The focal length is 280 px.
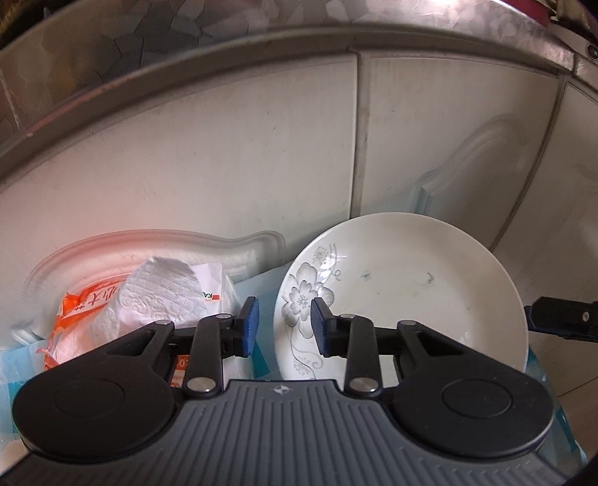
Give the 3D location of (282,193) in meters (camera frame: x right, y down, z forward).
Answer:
(-0.001, -0.022, 0.142)

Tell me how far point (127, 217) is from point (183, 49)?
79 millimetres

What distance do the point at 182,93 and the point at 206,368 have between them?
0.092m

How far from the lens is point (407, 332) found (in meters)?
0.085

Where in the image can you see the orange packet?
[80,310]

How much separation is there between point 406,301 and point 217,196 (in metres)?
0.148

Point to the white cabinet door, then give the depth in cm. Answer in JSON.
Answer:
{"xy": [224, 157], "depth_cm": 11.5}

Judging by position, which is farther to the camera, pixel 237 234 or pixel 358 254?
pixel 358 254

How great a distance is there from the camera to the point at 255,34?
74 millimetres

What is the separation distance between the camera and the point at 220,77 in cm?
9.0

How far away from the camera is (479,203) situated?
0.845 feet

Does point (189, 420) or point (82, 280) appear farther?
point (82, 280)

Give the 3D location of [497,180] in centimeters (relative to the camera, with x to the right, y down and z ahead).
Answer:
(23.7, -6.2, 24.0)

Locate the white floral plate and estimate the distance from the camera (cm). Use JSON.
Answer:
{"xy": [403, 295], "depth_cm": 18.8}

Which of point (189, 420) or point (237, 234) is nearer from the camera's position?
point (189, 420)

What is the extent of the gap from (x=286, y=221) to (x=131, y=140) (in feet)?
0.310

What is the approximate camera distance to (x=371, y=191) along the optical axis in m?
0.168

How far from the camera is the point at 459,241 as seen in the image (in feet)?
0.612

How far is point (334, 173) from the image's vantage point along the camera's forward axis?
0.147 metres

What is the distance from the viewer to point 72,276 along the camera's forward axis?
120 mm
